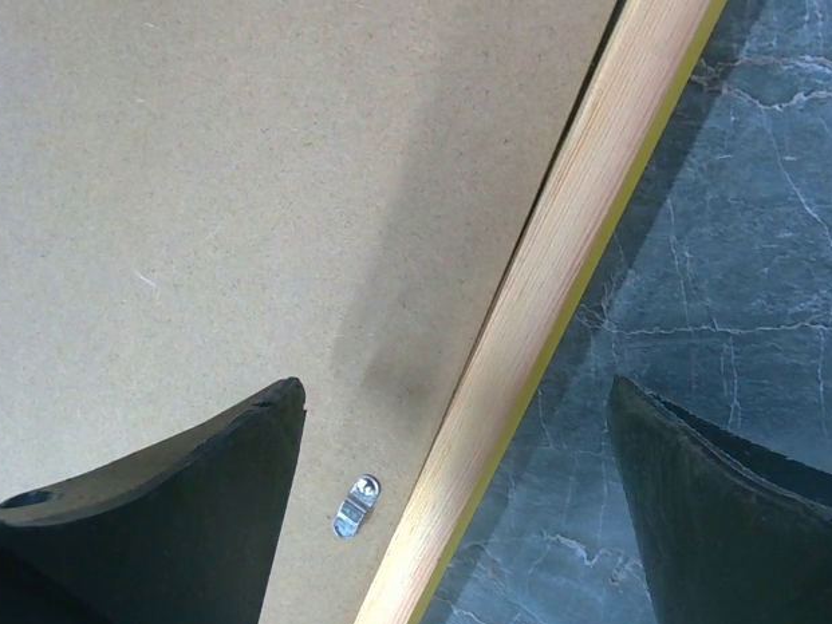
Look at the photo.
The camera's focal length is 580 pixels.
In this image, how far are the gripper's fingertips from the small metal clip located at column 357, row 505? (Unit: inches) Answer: 2.3
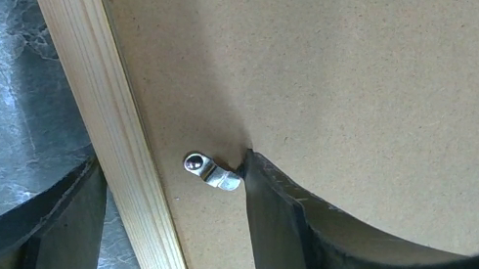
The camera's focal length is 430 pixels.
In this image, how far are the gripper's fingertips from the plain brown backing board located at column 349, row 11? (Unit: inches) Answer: 3.0
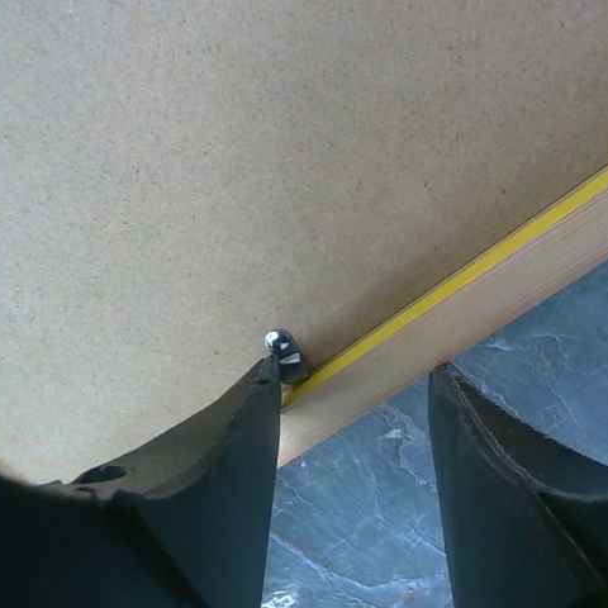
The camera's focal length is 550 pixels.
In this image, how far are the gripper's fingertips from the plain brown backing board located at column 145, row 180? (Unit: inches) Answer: 2.8
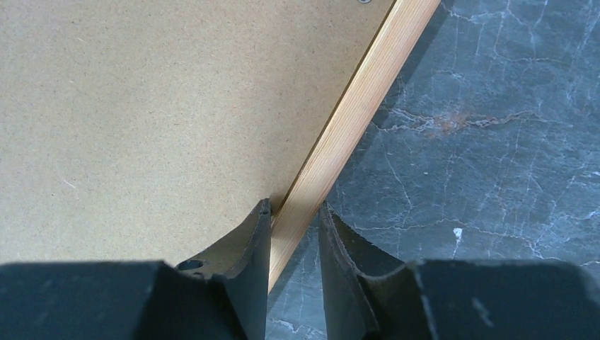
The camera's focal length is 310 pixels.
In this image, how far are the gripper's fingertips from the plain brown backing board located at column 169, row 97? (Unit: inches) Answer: 3.3
